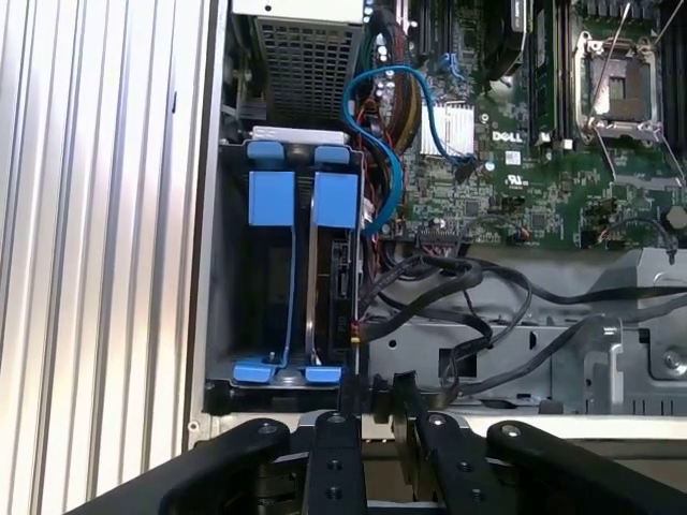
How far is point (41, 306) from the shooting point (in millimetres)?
329

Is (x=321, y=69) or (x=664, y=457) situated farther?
(x=321, y=69)

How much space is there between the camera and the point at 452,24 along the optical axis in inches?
14.14

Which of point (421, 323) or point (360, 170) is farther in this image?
point (421, 323)

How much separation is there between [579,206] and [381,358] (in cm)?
23.2

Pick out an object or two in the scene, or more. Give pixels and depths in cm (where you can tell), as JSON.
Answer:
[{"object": "disk", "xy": [310, 284], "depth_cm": 20.4}, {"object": "motherboard", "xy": [536, 161], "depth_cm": 35.8}, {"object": "blue wire", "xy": [371, 140]}]

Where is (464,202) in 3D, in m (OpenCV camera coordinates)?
(0.100, -0.050, 0.349)

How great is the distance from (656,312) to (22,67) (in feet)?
1.59

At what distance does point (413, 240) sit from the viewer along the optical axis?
13.53 inches

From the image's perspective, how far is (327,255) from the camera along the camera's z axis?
0.673 feet

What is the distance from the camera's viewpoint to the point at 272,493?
0.329 feet

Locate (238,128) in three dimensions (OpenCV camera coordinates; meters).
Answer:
(-0.053, -0.069, 0.216)

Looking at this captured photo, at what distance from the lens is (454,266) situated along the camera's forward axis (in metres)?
0.33

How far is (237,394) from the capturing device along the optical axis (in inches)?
7.49

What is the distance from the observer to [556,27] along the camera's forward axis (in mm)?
355

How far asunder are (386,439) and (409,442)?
0.226 ft

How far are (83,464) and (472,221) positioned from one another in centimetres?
35.8

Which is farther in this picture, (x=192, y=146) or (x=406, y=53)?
(x=192, y=146)
